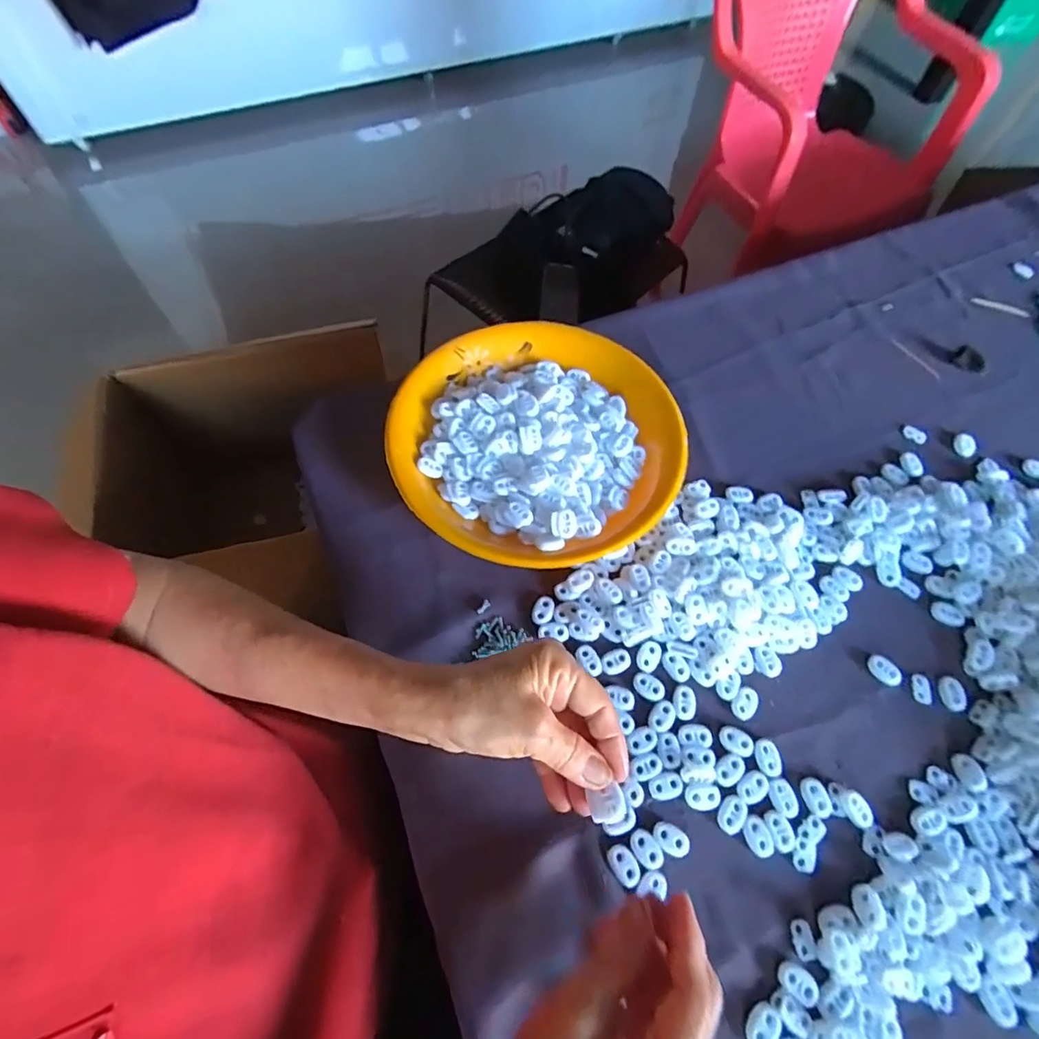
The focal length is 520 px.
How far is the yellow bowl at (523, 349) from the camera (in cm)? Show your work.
Endpoints: (384, 444), (689, 444)
True size ≈ 25.8 cm
Size in the image = 689 - 384 = 305 px
Depth = focal length * true size / size in the image = 520 * 25.8 / 305 = 44.0 cm
